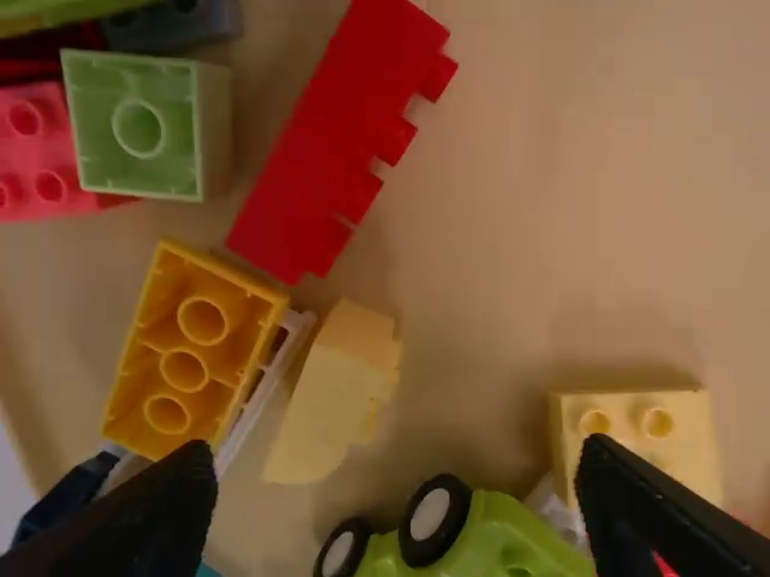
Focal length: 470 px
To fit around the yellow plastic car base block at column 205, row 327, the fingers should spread 34 millimeters.
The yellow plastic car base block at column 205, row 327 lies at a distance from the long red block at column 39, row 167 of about 60 millimeters.
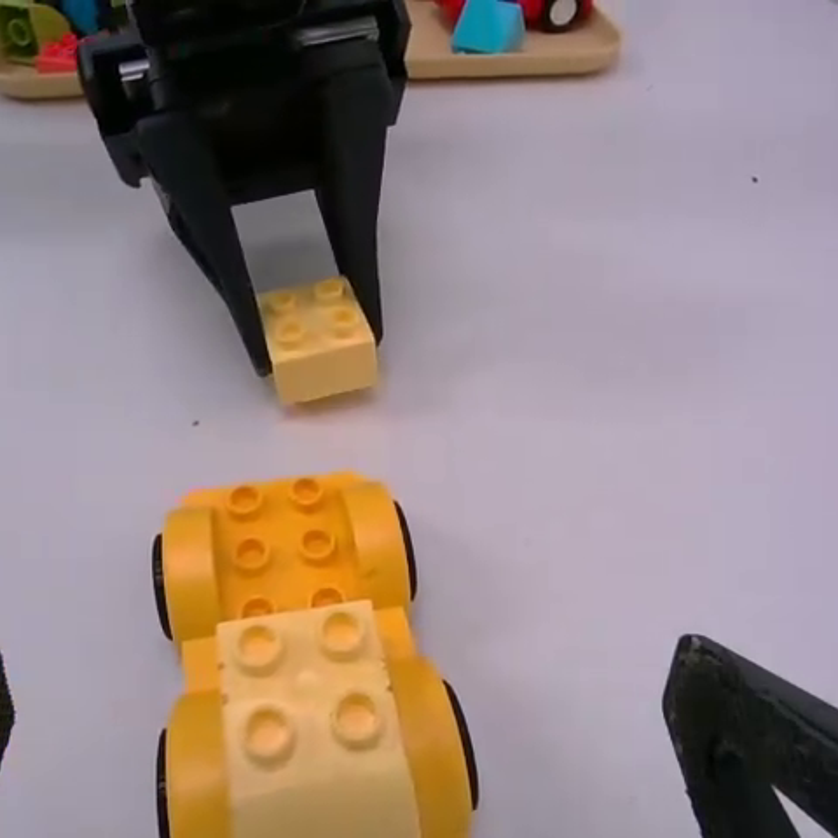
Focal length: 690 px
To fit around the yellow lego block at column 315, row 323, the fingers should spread 31 millimeters.
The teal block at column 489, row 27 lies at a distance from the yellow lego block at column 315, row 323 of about 277 millimeters.
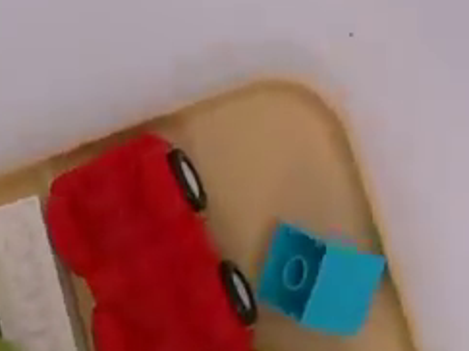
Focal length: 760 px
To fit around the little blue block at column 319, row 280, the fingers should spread 43 millimeters.
